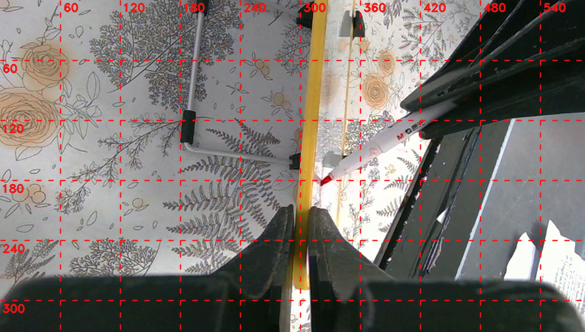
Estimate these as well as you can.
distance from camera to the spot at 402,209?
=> approx. 425 mm
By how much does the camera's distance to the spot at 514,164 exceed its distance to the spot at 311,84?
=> approx. 403 mm
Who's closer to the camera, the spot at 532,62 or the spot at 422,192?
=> the spot at 532,62
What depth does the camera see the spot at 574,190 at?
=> approx. 657 mm
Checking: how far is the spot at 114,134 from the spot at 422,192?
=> approx. 346 mm
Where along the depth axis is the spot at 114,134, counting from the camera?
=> approx. 276 mm
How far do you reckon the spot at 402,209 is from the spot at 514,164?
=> approx. 260 mm
